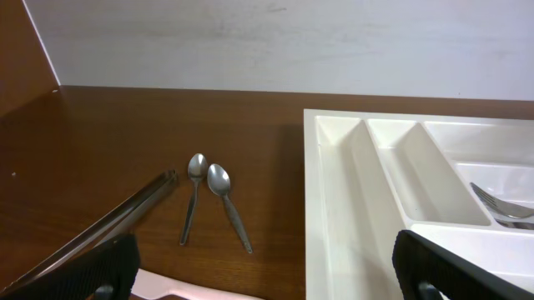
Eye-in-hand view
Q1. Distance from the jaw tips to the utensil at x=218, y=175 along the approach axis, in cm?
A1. 22.7

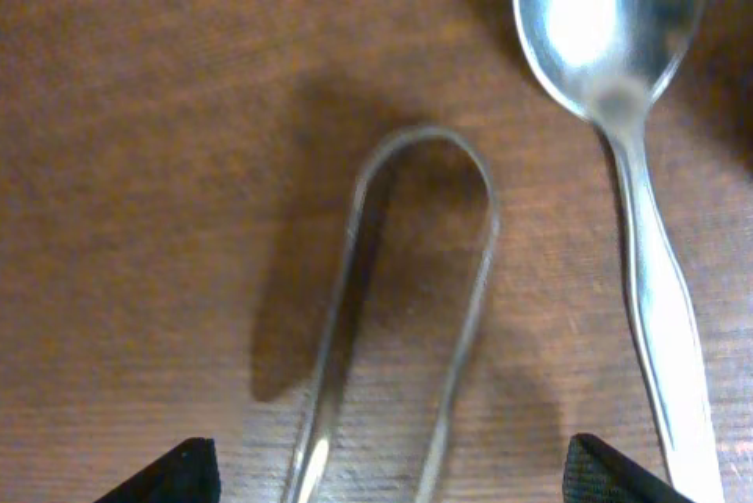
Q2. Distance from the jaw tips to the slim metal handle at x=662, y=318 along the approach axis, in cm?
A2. 1.2

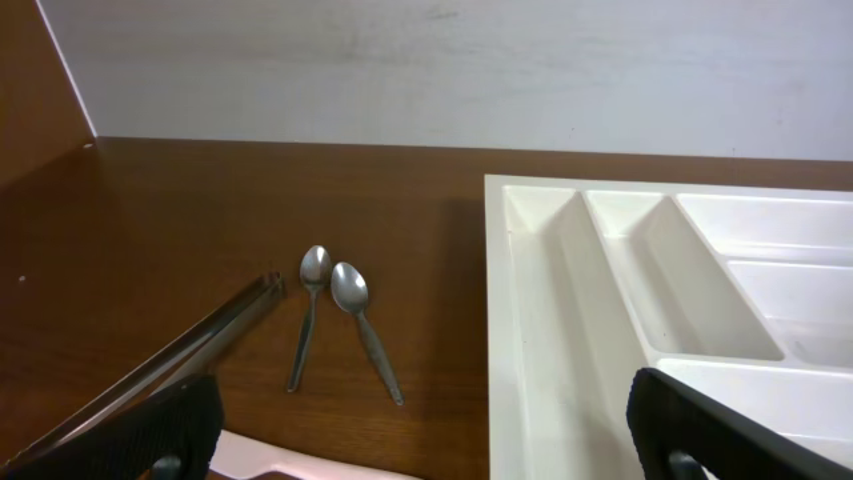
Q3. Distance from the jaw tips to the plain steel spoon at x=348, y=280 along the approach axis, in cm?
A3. 22.7

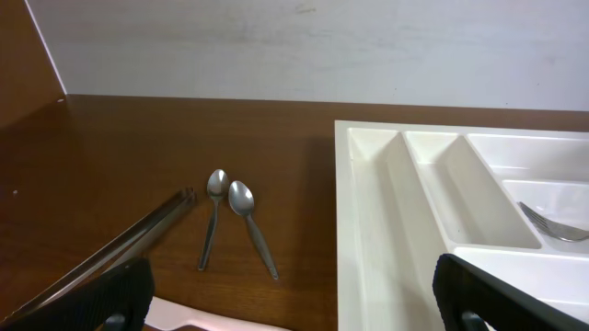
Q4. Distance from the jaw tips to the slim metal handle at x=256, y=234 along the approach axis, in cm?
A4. 18.7

